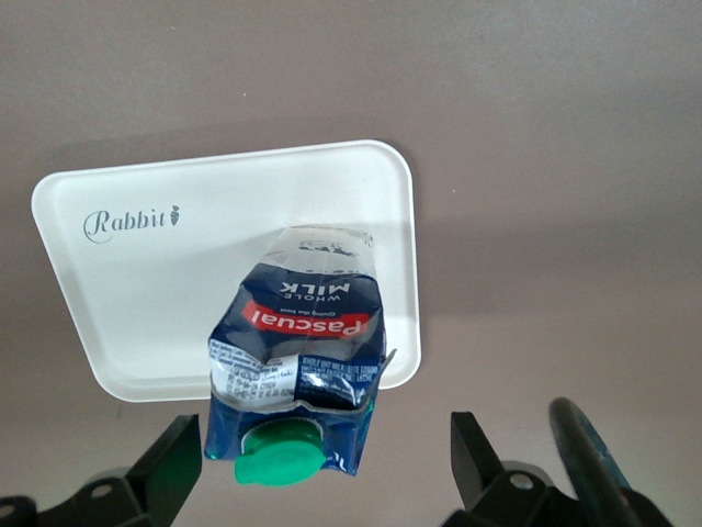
Which sits in front relative to the camera, the milk located at (297, 352) or pixel (655, 201)?
A) pixel (655, 201) B) the milk located at (297, 352)
B
Estimate depth: the green cap located at (283, 455).
A) 15.6 centimetres B) 32.6 centimetres
A
delta depth pixel (241, 499) vs pixel (509, 211)?
A) 12.4 centimetres B) 7.5 centimetres
A
